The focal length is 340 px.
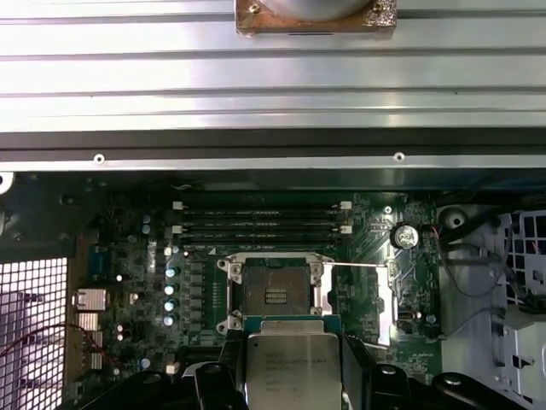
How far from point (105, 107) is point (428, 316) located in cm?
36.0

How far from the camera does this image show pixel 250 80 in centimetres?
33.0

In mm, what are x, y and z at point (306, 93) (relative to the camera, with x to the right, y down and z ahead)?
(33, -112, 328)

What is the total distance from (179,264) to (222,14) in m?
0.249

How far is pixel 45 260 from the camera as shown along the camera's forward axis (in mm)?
239

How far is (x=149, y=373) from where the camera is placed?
104mm

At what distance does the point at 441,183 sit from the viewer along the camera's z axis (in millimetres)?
268

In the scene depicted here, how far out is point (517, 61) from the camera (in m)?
0.323

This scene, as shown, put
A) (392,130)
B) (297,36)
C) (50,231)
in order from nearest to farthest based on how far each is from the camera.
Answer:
(392,130)
(50,231)
(297,36)

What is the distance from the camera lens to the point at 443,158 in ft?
0.497

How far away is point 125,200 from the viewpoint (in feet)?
1.002

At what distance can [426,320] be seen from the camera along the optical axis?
0.951 feet

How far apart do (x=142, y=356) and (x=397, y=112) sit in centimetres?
32.4

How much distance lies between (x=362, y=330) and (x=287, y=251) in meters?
0.093

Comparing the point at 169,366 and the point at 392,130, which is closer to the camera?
the point at 392,130

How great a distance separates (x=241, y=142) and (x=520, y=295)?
9.99 inches

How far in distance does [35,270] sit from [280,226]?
18.6 cm

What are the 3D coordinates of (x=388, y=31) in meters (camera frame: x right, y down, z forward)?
(0.114, -0.175, 0.330)

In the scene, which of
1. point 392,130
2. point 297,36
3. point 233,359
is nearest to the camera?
point 233,359

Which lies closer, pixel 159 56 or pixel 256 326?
pixel 256 326

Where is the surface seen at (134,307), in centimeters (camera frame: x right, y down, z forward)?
(-12.3, 8.7, 29.6)

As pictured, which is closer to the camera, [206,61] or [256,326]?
[256,326]

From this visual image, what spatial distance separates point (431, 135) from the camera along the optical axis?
151 mm
